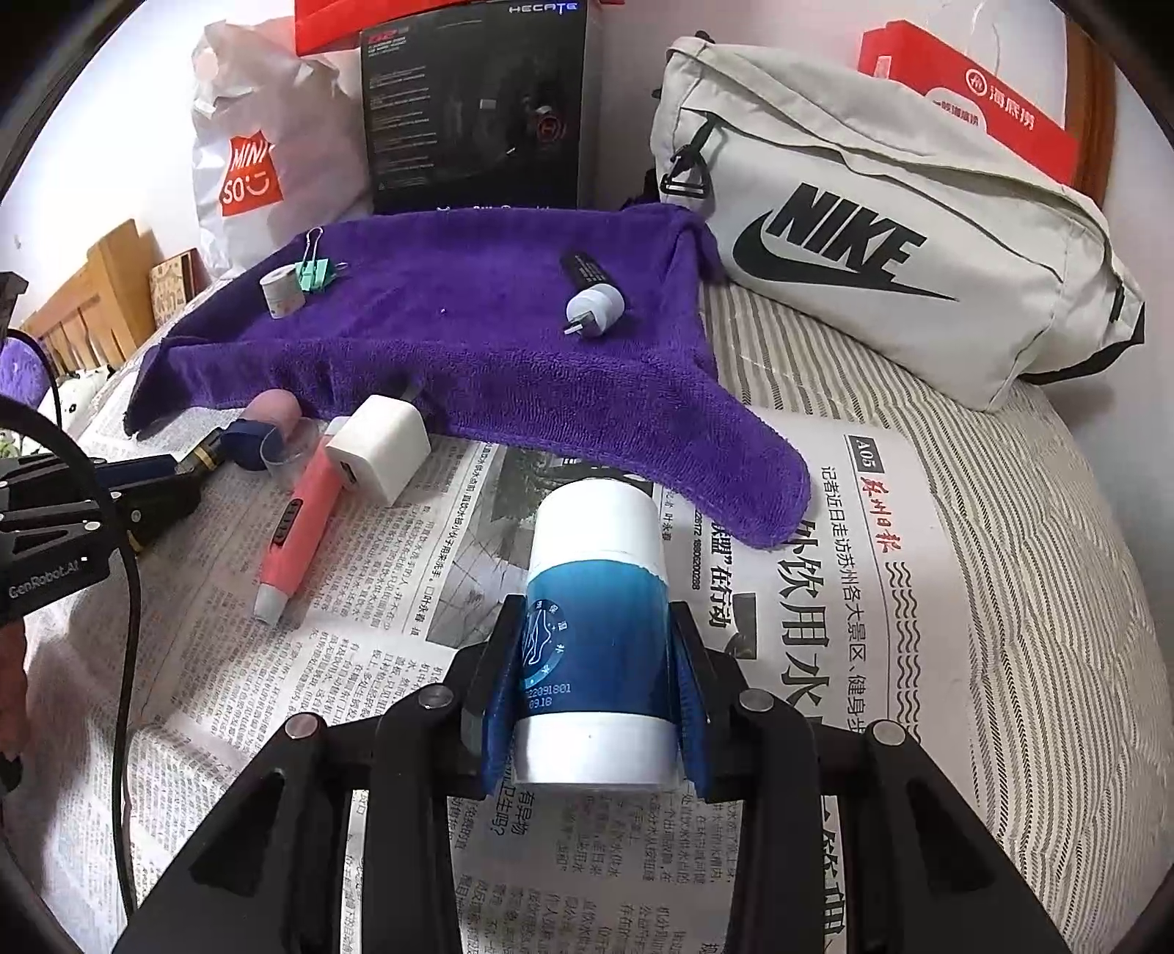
1. From which side should air be blown at the newspaper near (825,621) to move it toward the photo's middle, right or left?
right
2. If you average the pixel positions of the blue label near (596,617) and the newspaper near (825,621), is the result to the right or left of the blue label near (596,617)?
right
3. To move the pink marker near (299,531) to the centre of the picture, should it be slid right or left?
right
4. If a crop box centered on the pink marker near (299,531) were slid until it was centered on the blue label near (596,617), would it slide right or left?
right
